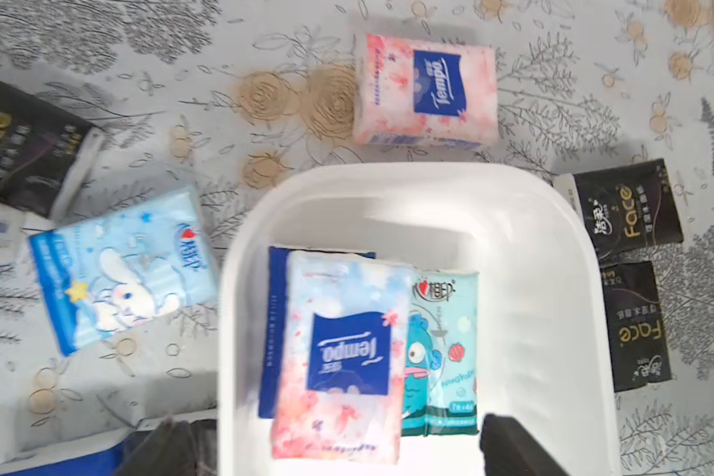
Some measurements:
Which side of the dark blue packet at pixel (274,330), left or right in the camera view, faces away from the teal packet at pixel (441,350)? Left
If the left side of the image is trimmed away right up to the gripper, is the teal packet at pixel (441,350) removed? No
